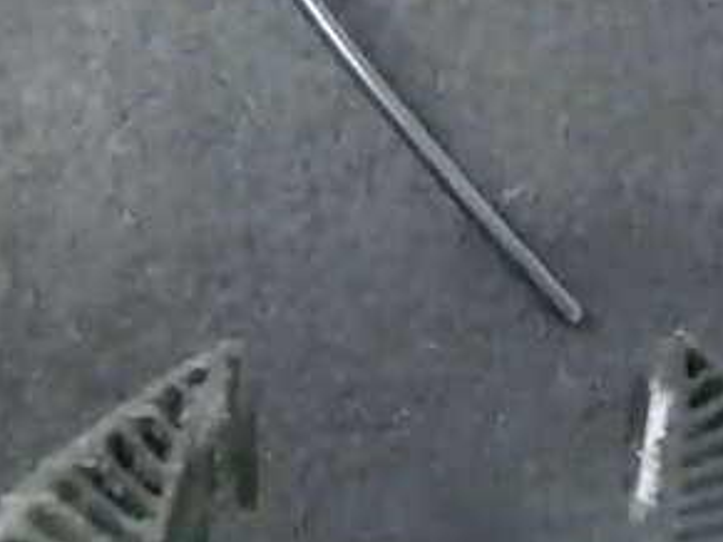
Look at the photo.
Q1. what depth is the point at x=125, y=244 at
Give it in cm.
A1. roughly 17 centimetres

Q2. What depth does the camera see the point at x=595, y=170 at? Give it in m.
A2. roughly 0.16 metres

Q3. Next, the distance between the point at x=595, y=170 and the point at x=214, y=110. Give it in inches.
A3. roughly 2 inches

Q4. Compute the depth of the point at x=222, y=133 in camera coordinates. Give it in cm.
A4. roughly 17 centimetres

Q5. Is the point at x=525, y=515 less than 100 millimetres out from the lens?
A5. no

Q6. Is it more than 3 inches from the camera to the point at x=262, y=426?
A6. yes

